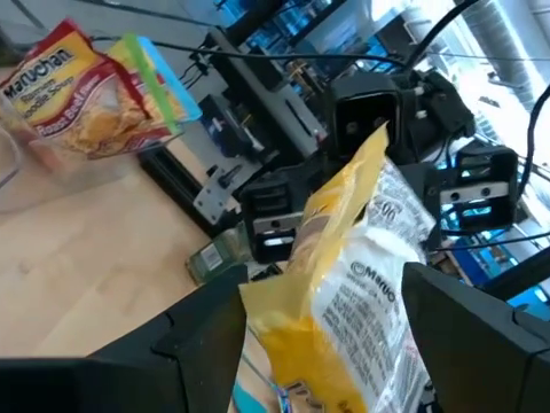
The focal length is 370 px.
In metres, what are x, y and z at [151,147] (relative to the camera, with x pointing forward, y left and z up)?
(0.471, 0.154, 0.074)

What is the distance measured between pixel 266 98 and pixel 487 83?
4433 millimetres

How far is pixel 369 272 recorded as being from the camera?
0.110 metres

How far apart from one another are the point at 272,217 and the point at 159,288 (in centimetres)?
24.8

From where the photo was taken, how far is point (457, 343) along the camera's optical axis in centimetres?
7.6

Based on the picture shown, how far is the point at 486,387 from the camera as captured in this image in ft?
0.218

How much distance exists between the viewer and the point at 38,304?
1.042 ft

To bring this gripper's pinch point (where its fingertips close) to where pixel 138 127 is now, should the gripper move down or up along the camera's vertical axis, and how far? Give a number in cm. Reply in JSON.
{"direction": "up", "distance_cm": 10.5}

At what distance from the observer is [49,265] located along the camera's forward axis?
34.8 cm

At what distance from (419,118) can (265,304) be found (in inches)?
10.28

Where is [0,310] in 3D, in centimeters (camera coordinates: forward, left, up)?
(29.2, 21.3, -8.0)

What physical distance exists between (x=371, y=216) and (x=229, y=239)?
1.213ft

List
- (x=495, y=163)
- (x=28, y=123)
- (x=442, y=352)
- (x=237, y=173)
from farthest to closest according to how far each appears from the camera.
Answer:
(x=237, y=173), (x=28, y=123), (x=495, y=163), (x=442, y=352)

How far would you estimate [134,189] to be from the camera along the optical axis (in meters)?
0.521

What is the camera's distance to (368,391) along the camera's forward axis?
96 mm

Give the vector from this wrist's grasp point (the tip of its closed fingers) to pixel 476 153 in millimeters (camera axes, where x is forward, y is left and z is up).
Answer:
(133, -120, 56)

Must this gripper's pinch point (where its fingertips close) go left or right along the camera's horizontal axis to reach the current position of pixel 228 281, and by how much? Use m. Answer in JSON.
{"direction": "left", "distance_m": 0.025}

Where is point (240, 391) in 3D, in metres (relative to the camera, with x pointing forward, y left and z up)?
(0.438, 0.041, -0.220)

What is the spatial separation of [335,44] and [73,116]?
806 millimetres

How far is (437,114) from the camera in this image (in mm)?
299

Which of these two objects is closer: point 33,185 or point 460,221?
point 460,221

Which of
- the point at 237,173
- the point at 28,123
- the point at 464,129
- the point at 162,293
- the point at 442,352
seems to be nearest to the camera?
the point at 442,352

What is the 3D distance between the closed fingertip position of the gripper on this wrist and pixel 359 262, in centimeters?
1.2

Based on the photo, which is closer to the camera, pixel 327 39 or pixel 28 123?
pixel 28 123

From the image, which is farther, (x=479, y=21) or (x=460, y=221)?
(x=479, y=21)

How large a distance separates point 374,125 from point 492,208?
102 millimetres

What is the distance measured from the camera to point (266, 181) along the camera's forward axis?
25.4cm
